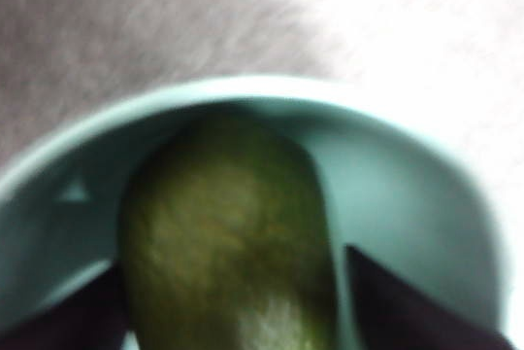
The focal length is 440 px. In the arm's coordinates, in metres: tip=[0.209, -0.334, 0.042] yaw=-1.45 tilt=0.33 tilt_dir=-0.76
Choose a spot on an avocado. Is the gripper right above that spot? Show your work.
Avocado: pixel (227, 249)
Spot straight below the gripper: (248, 258)
Gap right in the picture ~ -0.012 m
Gap up in the picture ~ 0.016 m
Picture right, in the arm's axes = (cos(yaw), sin(yaw)) = (cos(-1.45), sin(-1.45)) = (0.121, -0.993)
Picture up, in the arm's axes = (-sin(yaw), cos(yaw)) = (0.993, 0.121)
Move = gap right * picture right + gap up * picture up = -0.012 * (0.121, -0.993) + 0.016 * (0.993, 0.121) = (0.014, 0.014) m
Target = tip + move = (0.209, -0.334) + (0.014, 0.014) = (0.223, -0.320) m
Length of the move = sqrt(0.014**2 + 0.014**2) = 0.01980 m
Lined up (within 0.02 m)? 0.01980 < 0.02, so yes
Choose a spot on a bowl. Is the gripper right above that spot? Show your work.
Bowl: pixel (412, 181)
Spot straight below the gripper: (248, 258)
Gap right in the picture ~ 0.067 m
Gap up in the picture ~ 0.014 m
Picture right, in the arm's axes = (cos(yaw), sin(yaw)) = (cos(-1.45), sin(-1.45)) = (0.121, -0.993)
Picture up, in the arm's axes = (-sin(yaw), cos(yaw)) = (0.993, 0.121)
Move = gap right * picture right + gap up * picture up = 0.067 * (0.121, -0.993) + 0.014 * (0.993, 0.121) = (0.022, -0.065) m
Target = tip + move = (0.209, -0.334) + (0.022, -0.065) = (0.231, -0.399) m
Length of the move = sqrt(0.022**2 + (-0.065)**2) = 0.069 m
Lined up (within 0.02 m)? 0.069 >= 0.02, so no
